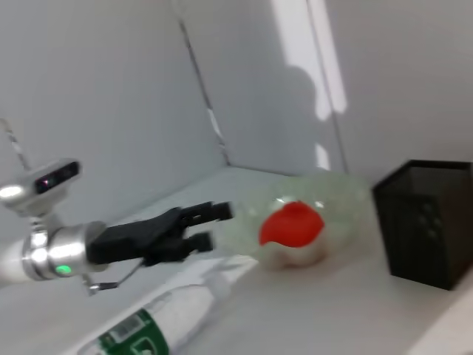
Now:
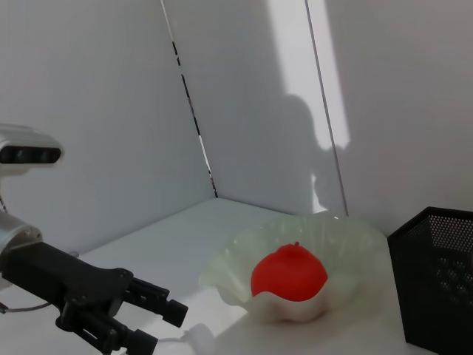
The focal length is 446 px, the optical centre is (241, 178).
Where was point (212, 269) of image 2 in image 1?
[225, 227]
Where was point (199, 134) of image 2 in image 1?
[209, 109]
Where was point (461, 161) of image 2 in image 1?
[442, 119]
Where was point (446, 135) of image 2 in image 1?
[428, 96]
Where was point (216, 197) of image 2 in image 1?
[229, 165]
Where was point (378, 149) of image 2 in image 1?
[371, 112]
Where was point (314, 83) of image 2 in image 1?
[311, 54]
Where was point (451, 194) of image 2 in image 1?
[435, 149]
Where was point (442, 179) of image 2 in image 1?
[427, 136]
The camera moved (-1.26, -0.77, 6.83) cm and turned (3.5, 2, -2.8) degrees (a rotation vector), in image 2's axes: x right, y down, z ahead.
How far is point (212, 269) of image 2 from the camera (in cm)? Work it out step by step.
In image 1: (225, 227)
Lens distortion: small
Without the rotation = (225, 227) rotated by (-3.5, -2, 2.8) degrees = (206, 254)
Shift in y = 254 - 269 = -15 px
Pixels from centre = 254 - 178 = 76 px
Depth = (focal length * move down - pixels from centre * move ahead) / shift = (446 * (-0.77) - 76 * 6.83) / (-15) = (-343.42 - 519.08) / (-15) = -862.5 / (-15) = 57.5 cm
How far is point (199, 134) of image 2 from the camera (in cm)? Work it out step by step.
In image 1: (209, 109)
Lens distortion: small
Without the rotation = (209, 109) rotated by (-3.5, -2, 2.8) degrees = (196, 135)
Shift in x = 196 - 199 = -3 px, too small to triangulate
Estimated depth: about 98.2 cm
